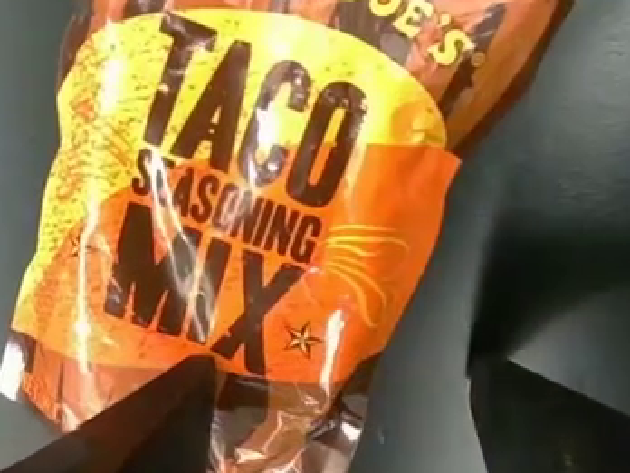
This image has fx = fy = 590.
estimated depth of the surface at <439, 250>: 10.5 cm.
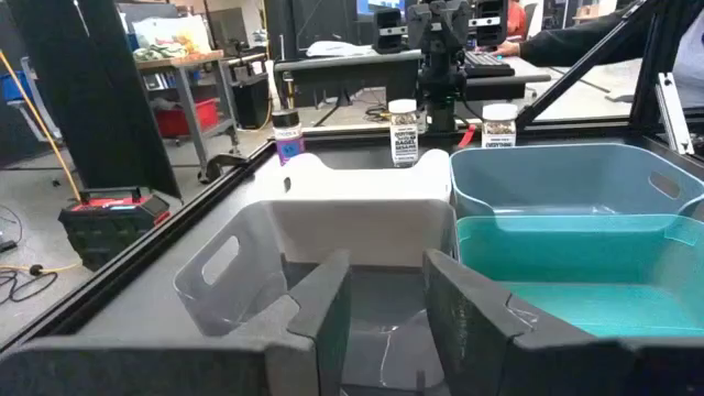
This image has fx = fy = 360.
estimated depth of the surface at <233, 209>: 54.3 cm.
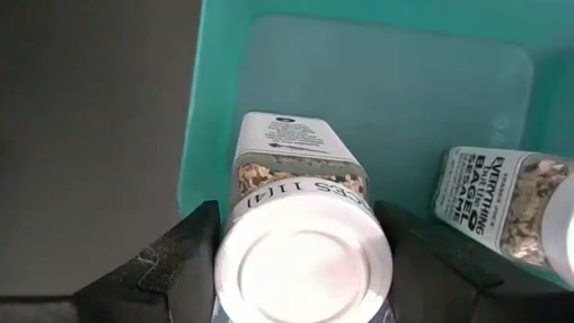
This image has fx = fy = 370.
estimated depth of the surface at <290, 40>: 21.5 cm.
